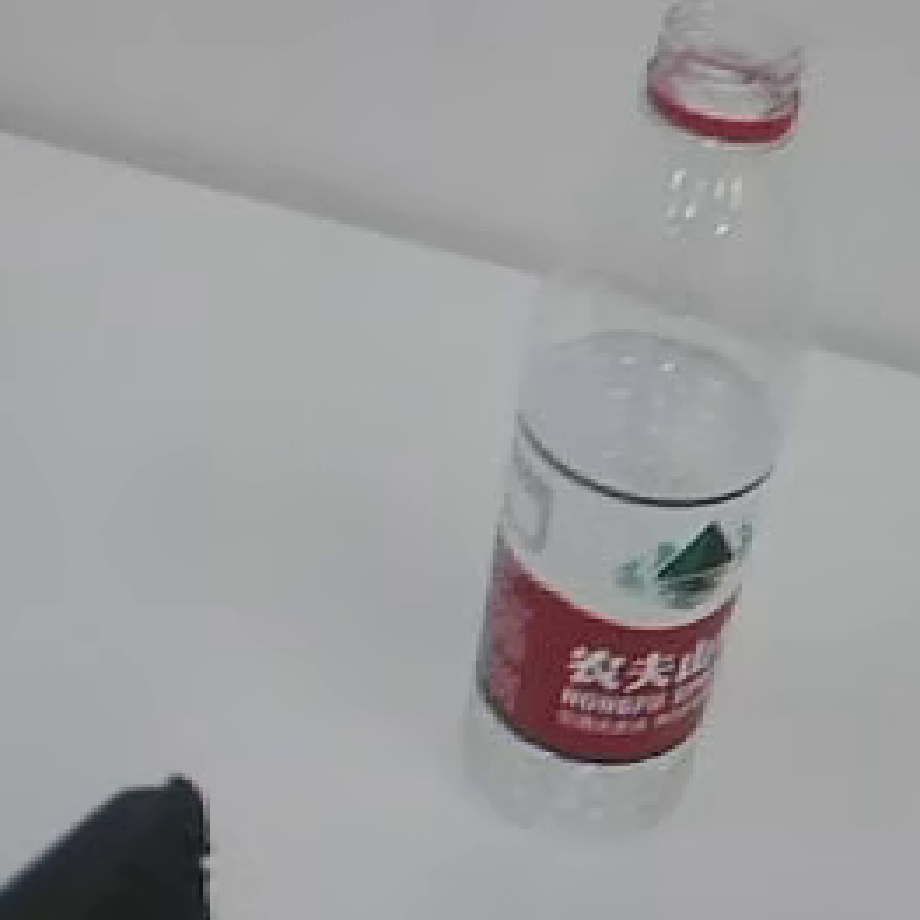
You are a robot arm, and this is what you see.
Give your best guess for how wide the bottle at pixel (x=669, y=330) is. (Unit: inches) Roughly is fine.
Around 2 inches.
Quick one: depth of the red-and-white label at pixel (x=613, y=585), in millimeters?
Around 392 millimeters.
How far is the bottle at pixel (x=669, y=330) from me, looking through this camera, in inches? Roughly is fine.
Around 14 inches.
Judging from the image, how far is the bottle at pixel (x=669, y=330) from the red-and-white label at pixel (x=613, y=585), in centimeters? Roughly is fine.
Around 6 centimeters.
